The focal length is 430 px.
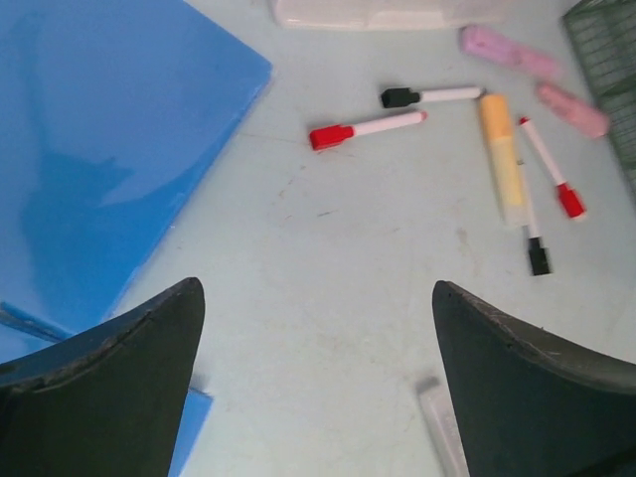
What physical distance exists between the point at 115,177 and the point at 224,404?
0.16m

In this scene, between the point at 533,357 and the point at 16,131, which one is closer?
the point at 533,357

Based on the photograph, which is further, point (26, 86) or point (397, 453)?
point (397, 453)

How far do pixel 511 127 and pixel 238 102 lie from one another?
252 millimetres

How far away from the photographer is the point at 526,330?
97 mm

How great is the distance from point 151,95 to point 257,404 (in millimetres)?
218

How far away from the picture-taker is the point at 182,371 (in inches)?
5.05

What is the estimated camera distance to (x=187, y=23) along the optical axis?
0.994 ft

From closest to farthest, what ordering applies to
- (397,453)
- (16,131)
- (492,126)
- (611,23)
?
(16,131)
(397,453)
(492,126)
(611,23)

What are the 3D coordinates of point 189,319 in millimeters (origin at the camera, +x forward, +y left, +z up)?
(134, 40, -25)

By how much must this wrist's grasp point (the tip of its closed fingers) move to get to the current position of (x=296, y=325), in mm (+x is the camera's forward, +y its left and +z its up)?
(148, 14, -42)

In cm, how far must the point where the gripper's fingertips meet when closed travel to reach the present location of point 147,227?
15.8

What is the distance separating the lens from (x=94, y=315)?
245mm

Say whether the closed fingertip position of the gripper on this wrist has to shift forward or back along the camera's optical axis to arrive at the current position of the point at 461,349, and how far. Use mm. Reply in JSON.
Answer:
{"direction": "back", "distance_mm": 31}

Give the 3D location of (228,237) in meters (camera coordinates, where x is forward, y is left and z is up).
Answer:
(0.291, 0.061, 0.001)

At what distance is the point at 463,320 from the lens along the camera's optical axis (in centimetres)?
11.7

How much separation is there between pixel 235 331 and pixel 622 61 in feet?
1.61

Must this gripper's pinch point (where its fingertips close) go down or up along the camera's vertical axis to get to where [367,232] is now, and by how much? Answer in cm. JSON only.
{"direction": "up", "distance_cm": 2.3}

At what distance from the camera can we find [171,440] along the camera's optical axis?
0.12 m

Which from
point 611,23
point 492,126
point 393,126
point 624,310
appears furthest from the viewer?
point 611,23

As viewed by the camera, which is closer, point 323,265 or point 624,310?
point 323,265

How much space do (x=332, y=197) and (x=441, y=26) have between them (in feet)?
0.65

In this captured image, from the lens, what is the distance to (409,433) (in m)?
0.31

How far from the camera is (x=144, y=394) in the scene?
10.1cm

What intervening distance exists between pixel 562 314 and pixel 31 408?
0.41 meters

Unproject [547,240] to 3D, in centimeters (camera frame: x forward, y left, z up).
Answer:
(38.7, -20.9, -0.2)

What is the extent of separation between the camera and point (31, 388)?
0.206 ft
